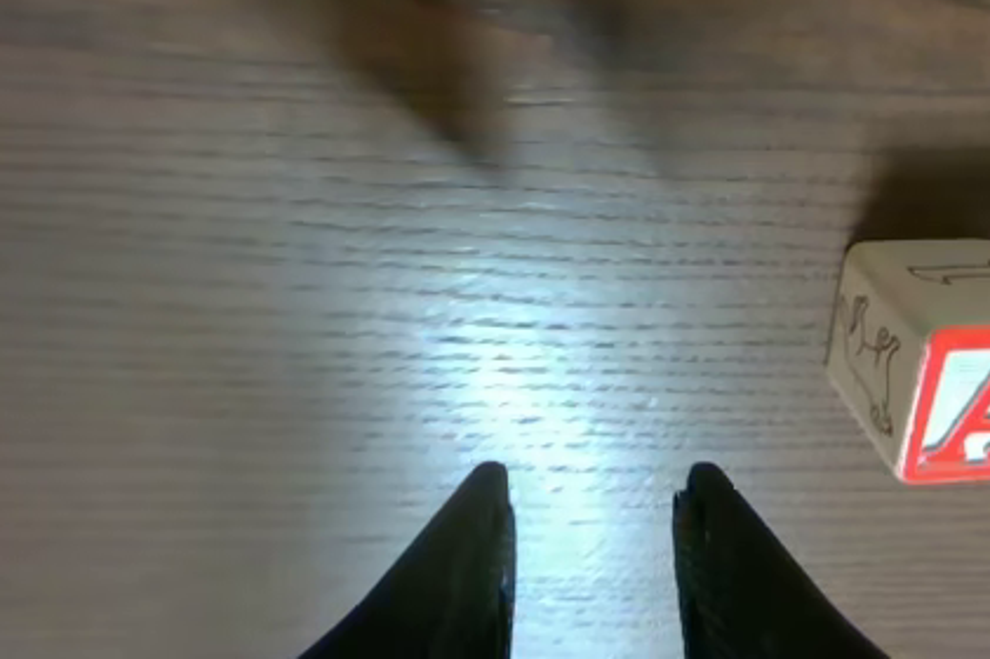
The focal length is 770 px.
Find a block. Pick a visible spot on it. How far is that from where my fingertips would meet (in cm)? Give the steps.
Where the fingertips would meet: at (580, 506), depth ≈ 9.5 cm
Block: at (967, 349), depth ≈ 11.3 cm
Ahead = object depth − fingertip depth = 11.3 − 9.5 = 1.8 cm
Right of the fingertips ≈ 5.7 cm
Down from the fingertips ≈ -1.7 cm
Straight-line distance = √(ahead² + right² + down²) = √(1.8² + 5.7² + (-1.7)²) = 6.2 cm
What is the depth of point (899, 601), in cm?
18.0
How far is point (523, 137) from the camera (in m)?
0.12
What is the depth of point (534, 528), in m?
0.16
